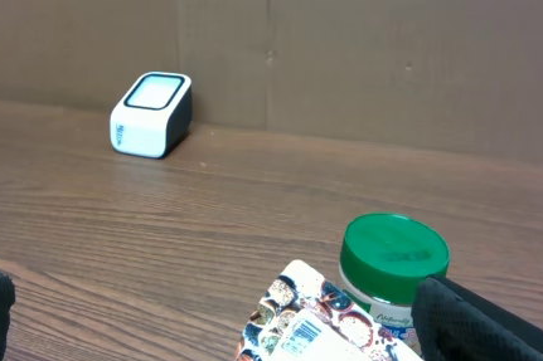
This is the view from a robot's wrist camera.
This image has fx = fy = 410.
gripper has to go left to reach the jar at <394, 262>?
No.
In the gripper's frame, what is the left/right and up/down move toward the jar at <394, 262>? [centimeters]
right by 11, down by 10
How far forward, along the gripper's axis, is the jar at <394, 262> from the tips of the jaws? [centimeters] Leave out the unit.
13
